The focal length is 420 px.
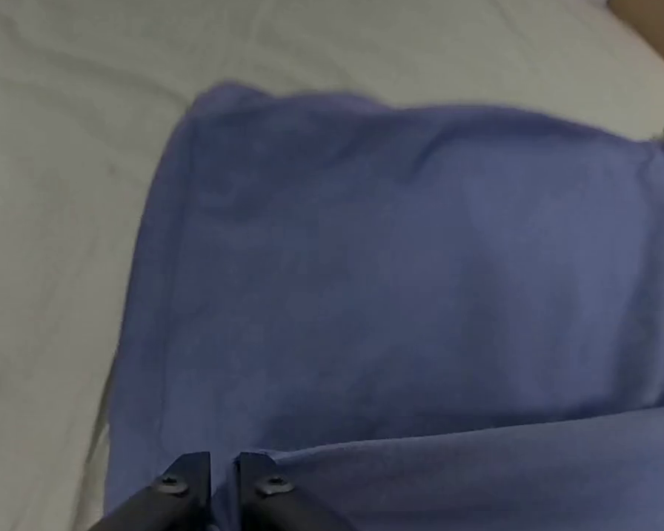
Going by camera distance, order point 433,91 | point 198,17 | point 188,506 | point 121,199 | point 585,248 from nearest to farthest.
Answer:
point 188,506
point 121,199
point 585,248
point 433,91
point 198,17

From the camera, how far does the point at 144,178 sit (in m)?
0.193

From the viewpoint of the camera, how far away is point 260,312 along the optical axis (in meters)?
0.159

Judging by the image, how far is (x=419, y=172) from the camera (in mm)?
219

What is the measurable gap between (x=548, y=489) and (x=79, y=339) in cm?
19.5

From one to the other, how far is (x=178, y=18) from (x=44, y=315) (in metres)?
0.303

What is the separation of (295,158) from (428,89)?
142 mm

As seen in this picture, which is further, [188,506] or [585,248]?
[585,248]

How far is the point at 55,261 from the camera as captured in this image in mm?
157

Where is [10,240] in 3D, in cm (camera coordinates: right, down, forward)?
(-15.0, -1.3, 15.8)

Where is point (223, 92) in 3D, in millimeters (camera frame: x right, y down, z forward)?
(-63, -109, 242)

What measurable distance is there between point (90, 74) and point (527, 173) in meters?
0.301

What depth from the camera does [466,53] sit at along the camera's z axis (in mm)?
351

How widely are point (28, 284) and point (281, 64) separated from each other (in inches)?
8.88

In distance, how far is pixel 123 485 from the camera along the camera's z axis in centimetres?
11.2

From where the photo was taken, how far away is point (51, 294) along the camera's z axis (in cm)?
14.7

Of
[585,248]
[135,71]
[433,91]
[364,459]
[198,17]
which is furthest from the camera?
[198,17]

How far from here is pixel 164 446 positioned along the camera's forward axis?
0.400ft

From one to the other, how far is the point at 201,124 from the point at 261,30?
15.2 cm

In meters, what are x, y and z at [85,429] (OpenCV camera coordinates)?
(-0.083, 0.059, 0.121)

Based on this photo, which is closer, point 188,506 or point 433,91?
point 188,506

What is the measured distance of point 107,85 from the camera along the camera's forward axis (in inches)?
9.42
